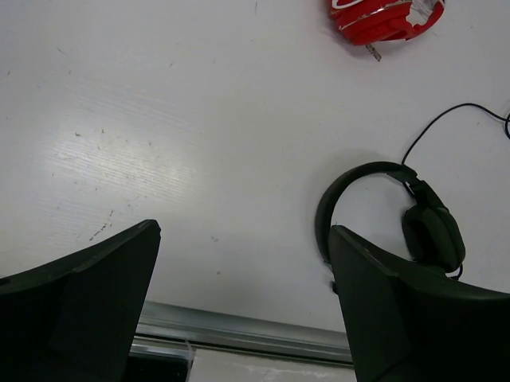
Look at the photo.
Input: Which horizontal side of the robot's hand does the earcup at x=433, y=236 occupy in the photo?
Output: right
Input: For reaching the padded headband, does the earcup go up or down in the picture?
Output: up
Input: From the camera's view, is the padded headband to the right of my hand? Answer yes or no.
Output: yes
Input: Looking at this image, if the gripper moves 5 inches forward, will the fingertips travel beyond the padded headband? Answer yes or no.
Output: no
